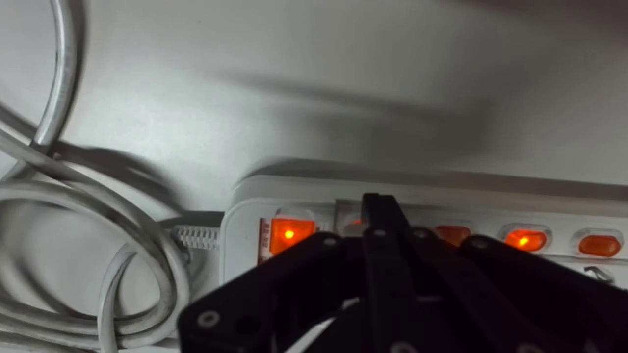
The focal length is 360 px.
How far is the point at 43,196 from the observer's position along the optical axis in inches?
6.41

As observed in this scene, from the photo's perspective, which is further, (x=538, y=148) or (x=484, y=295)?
(x=538, y=148)

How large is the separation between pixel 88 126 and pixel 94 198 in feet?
0.15

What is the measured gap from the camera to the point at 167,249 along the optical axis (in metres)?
0.19

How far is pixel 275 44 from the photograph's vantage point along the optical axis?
0.604 feet

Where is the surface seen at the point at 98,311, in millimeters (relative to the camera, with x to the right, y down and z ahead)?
(-132, 81, 219)

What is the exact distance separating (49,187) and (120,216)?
1.25 inches

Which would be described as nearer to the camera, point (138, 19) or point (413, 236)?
point (413, 236)

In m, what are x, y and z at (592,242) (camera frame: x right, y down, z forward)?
(0.149, 0.035, 0.194)

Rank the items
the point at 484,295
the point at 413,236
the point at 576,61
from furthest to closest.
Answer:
the point at 576,61 > the point at 413,236 > the point at 484,295

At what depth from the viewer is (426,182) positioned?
21.6 cm

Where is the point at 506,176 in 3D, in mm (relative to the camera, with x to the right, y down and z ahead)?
(116, -1, 218)

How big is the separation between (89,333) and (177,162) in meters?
0.12

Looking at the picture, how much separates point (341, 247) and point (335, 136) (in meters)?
0.10

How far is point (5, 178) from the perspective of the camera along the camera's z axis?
18.8 centimetres

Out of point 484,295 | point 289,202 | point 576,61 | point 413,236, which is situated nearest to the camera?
point 484,295

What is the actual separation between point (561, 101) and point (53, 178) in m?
0.28

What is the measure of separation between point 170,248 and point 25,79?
11.1cm

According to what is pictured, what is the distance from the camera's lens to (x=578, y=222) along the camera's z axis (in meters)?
0.19

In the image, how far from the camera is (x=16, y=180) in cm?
16.4

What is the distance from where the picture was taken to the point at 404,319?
7.8 centimetres

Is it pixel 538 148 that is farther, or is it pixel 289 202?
pixel 538 148

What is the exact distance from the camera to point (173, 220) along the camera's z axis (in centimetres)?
21.3
